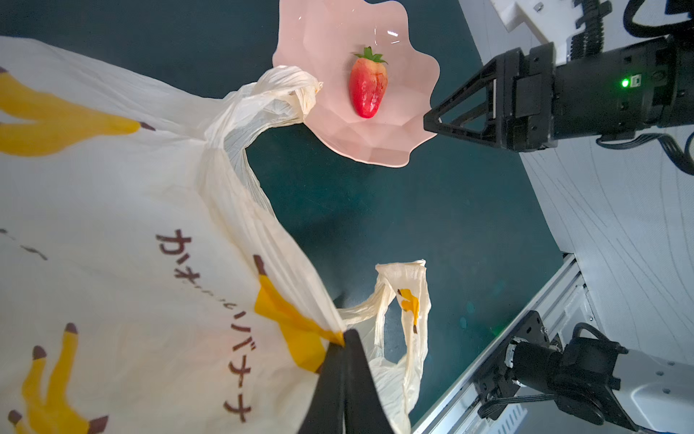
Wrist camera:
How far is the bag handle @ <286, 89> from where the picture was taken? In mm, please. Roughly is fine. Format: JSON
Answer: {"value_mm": 201}
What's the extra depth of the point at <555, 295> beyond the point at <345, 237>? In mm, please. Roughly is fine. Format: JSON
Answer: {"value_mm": 178}
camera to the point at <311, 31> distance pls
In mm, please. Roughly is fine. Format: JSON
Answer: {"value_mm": 318}
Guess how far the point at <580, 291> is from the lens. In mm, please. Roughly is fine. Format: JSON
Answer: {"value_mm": 547}
